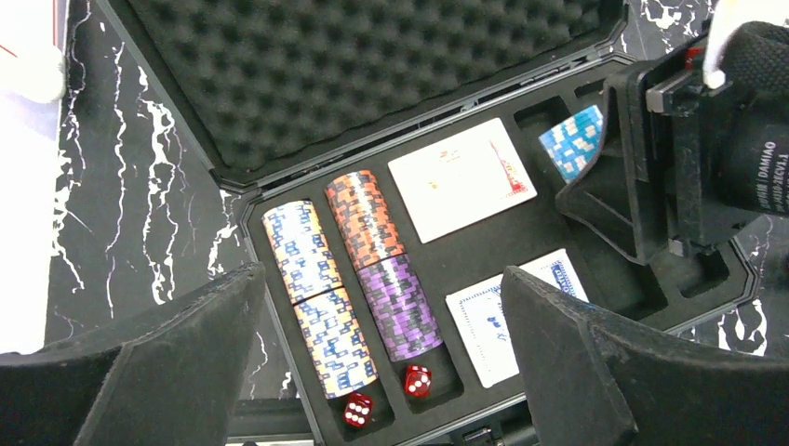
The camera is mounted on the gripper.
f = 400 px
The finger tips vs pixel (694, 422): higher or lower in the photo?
higher
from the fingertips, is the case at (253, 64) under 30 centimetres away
yep
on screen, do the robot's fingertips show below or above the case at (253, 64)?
below
